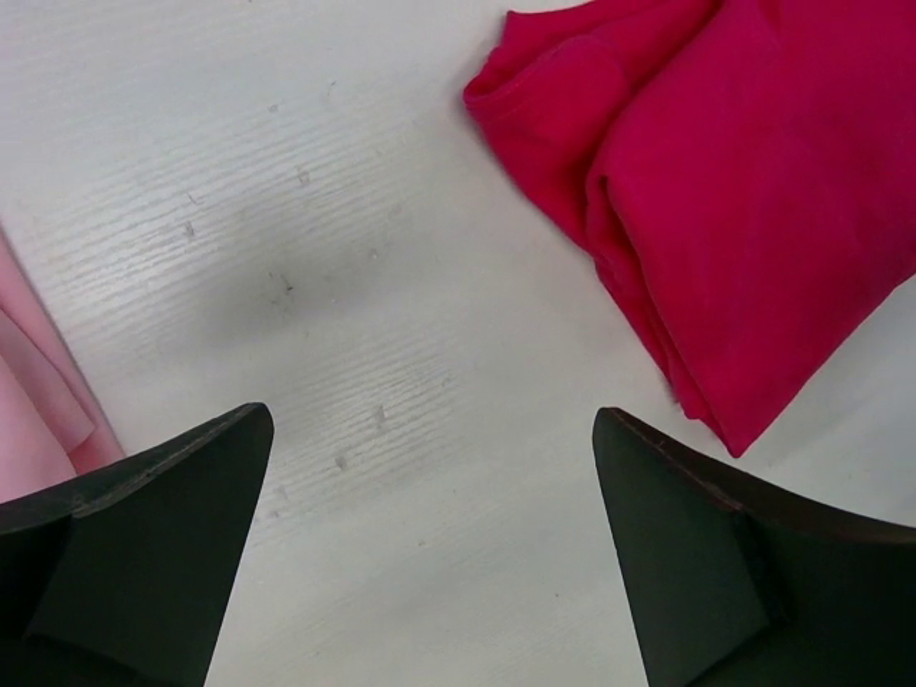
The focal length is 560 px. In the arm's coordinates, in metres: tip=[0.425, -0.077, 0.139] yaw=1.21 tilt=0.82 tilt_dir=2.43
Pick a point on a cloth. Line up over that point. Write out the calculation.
Cloth: pixel (717, 146)
Spot straight below the gripper: (352, 358)
Gap right in the picture ≈ 0.168 m
Gap up in the picture ≈ 0.100 m
Picture right, in the arm's axes = (cos(yaw), sin(yaw)) = (cos(1.21), sin(1.21)) = (0.353, 0.936)
Picture up, in the arm's axes = (-sin(yaw), cos(yaw)) = (-0.936, 0.353)
Move = gap right × picture right + gap up × picture up = 0.168 × (0.353, 0.936) + 0.100 × (-0.936, 0.353) = (-0.034, 0.193) m
New position = tip + move = (0.425, -0.077) + (-0.034, 0.193) = (0.391, 0.116) m
Length of the move = √((-0.034)² + 0.193²) = 0.196 m
Lined up before moving (within 0.02 m)? 0.196 ≥ 0.02, so no
